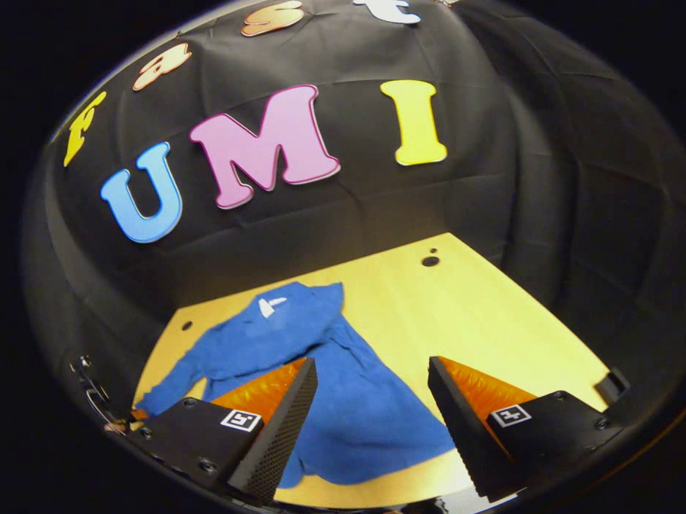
Input: Point to the blue garment, then give the depth in centimetres.
Output: [357, 404], 30 cm
Input: Tell me the distance between pixel [274, 415] and pixel [204, 343]. Give it in centimetres. A rough figure will do.
Output: About 61 cm.
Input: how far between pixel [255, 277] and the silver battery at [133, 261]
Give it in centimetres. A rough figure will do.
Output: I don't see any silver battery in this image.
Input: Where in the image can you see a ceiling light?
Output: I can't see the ceiling light here.
Input: Compute the depth of pixel [288, 216] in camera coordinates. Give it in centimetres. A rough figure will do.
Output: Maybe 64 cm.
